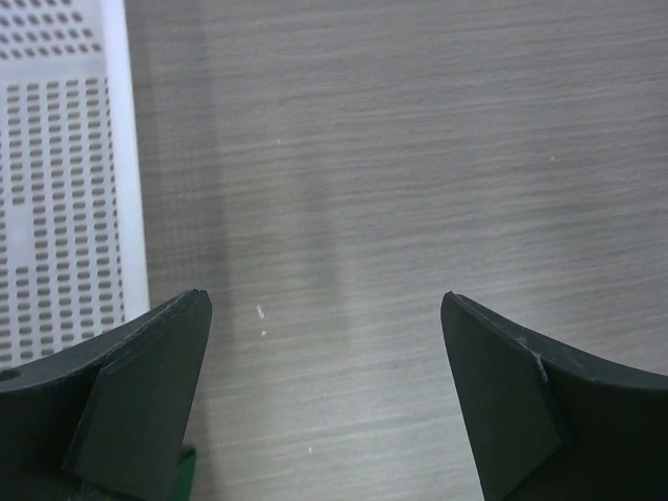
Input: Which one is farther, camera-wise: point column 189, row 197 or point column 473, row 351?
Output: point column 189, row 197
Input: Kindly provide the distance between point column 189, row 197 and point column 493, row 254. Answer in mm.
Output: 265
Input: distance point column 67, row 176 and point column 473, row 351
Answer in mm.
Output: 348
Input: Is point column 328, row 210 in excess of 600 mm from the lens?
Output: No.
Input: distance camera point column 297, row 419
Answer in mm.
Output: 330
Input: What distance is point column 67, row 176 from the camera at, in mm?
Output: 332
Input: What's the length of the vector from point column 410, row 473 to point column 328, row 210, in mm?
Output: 228
